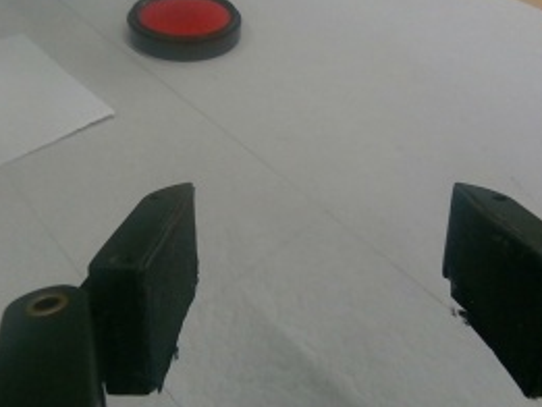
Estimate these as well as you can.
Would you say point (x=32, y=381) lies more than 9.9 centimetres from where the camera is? no
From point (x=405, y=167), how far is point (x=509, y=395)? approx 10.6 centimetres
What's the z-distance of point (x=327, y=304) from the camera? It's 16.2 centimetres away.
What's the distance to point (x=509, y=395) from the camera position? 14.5 centimetres or so.
